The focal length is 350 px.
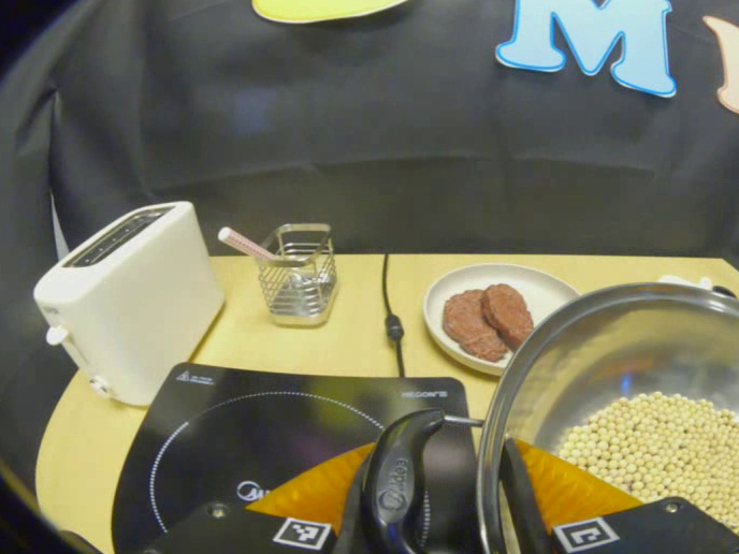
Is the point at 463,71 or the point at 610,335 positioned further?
the point at 463,71

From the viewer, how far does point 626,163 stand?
466mm

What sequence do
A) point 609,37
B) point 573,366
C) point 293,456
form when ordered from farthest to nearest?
point 609,37 > point 293,456 > point 573,366

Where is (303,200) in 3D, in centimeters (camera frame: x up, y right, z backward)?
(15.0, -12.0, -58.5)

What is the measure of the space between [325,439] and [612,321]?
0.726 ft

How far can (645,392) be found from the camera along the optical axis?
0.570ft

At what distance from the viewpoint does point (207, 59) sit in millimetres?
434

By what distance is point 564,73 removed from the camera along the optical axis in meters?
0.409

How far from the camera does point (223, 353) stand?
0.399m

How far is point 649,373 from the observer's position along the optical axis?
0.175 meters

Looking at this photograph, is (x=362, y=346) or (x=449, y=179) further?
(x=449, y=179)

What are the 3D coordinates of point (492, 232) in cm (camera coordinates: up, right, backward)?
(9.3, 22.0, -58.6)

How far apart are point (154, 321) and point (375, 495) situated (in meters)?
0.334

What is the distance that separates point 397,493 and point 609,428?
0.163 meters

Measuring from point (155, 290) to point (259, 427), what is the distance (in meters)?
0.206

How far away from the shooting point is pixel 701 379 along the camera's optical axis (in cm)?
15.5

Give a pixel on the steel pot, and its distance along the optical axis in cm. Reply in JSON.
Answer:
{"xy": [674, 360], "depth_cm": 17.0}

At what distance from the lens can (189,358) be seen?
381 mm
